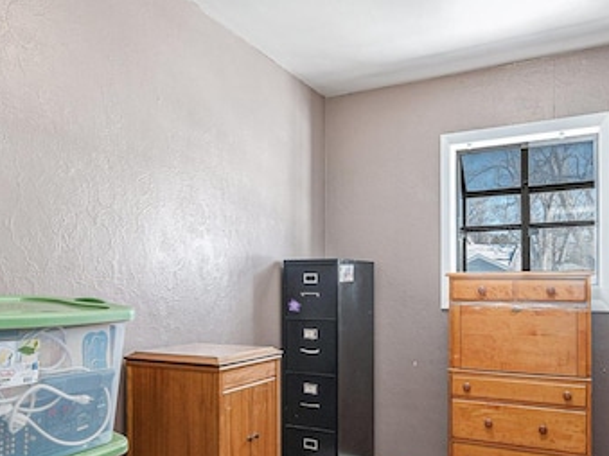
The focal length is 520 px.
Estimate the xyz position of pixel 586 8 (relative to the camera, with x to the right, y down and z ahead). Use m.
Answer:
(1.39, -1.06, 2.80)

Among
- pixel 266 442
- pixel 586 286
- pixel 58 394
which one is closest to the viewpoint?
pixel 58 394

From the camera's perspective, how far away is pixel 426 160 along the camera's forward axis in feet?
11.9

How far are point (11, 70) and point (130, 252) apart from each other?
0.77 metres

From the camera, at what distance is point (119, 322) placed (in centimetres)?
149

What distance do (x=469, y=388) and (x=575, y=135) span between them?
1657mm

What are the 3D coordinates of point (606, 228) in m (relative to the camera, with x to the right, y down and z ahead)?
(1.73, 0.02, 3.07)

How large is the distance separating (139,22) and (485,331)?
7.52 ft

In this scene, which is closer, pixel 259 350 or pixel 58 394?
pixel 58 394

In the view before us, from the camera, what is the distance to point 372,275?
364cm

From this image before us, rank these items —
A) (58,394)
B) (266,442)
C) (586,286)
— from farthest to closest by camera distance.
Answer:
1. (586,286)
2. (266,442)
3. (58,394)

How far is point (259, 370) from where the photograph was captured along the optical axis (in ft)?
6.89

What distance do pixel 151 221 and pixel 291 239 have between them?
50.8 inches

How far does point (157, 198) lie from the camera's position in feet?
7.81

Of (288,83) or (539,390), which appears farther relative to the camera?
(288,83)

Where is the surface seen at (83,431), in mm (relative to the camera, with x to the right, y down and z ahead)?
(-613, 567, 1377)

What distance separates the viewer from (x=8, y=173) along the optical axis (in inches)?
70.4

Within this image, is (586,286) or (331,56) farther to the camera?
(331,56)

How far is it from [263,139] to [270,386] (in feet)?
5.27

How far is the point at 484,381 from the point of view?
2832mm

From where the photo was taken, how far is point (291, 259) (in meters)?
3.39

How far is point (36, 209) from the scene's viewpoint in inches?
73.5

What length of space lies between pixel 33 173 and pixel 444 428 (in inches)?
110
